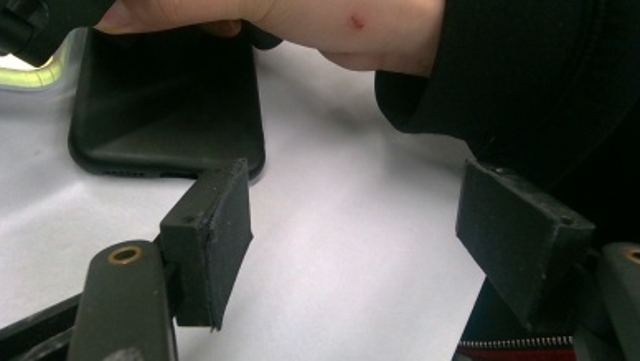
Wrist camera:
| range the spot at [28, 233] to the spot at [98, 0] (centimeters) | 8.1 |
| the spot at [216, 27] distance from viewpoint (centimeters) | 17.9 |
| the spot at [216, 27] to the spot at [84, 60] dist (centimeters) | 6.1 |
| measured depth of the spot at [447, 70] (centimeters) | 16.4 |
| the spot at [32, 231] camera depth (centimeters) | 12.2 |
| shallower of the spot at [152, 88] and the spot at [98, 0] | spot at [98, 0] |
